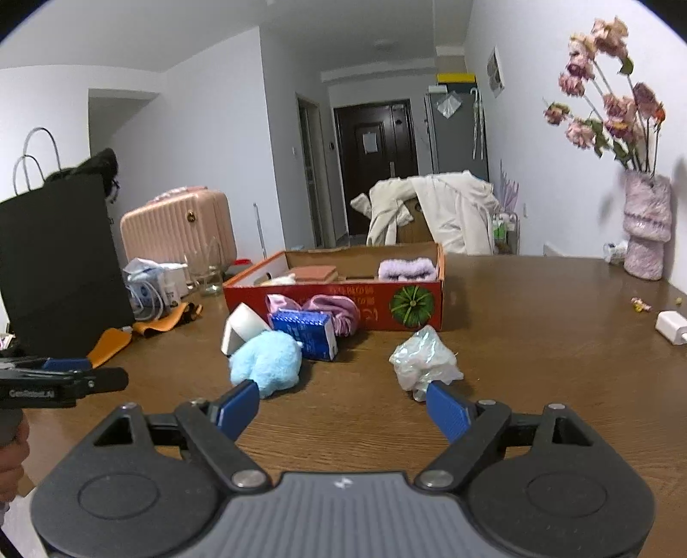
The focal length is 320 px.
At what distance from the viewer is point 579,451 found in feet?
0.177

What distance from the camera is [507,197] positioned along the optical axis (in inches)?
82.41

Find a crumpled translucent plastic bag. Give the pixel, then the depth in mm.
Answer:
(423, 359), 274 mm

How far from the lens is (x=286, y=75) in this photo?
277.9 cm

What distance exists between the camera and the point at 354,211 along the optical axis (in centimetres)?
489.8

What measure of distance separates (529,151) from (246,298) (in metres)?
1.773

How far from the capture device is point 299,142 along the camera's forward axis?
325.8cm

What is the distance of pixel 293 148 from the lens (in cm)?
313.3

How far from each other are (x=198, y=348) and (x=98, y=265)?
27.6 cm

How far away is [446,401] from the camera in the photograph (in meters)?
0.109

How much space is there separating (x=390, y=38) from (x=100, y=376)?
417.1 cm

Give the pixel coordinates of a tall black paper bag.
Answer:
[59, 257]

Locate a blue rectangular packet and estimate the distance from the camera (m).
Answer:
[306,332], 0.366 m

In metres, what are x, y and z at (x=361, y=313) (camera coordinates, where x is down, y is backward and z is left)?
(0.005, -0.425, -0.022)

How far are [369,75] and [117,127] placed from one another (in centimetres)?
359.5

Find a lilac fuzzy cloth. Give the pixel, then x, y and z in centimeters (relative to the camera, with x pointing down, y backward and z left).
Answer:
(407, 270), at (-6.9, -54.9, -10.9)

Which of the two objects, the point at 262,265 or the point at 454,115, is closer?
the point at 262,265

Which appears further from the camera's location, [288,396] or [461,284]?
[461,284]

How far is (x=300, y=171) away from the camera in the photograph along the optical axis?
3.325 m

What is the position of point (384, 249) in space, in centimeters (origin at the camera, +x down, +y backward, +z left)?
(-11.7, -60.7, -7.6)

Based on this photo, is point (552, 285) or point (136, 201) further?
point (136, 201)
